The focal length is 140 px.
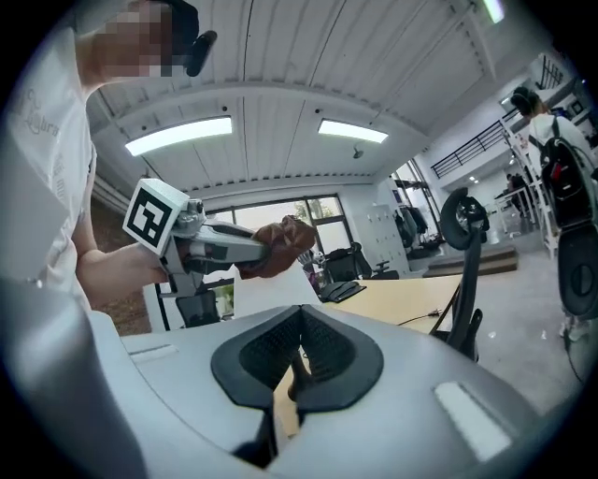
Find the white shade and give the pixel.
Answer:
[266,297]

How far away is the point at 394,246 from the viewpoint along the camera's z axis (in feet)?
9.23

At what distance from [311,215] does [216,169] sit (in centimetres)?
223.8

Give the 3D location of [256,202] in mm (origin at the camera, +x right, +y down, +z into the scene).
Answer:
(-1025, -776, 3086)

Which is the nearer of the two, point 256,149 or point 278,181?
point 256,149

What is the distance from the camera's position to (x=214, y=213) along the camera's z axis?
2.80m

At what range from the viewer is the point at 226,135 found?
1552mm

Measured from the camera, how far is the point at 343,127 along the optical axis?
1496 mm

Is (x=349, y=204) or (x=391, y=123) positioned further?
(x=349, y=204)

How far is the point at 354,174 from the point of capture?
3.53 metres

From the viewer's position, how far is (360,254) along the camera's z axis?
2356 mm

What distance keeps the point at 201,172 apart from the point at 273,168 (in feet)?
4.35

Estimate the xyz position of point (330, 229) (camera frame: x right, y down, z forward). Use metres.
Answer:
(0.701, -0.172, 3.413)

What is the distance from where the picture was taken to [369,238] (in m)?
2.81

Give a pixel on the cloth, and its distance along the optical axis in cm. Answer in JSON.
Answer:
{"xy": [280, 244], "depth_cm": 19.7}

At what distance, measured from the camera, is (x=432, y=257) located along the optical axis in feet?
8.39

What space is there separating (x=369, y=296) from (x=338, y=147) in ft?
8.57

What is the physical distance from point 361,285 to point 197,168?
111.92 inches

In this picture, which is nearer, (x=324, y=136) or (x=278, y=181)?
(x=324, y=136)
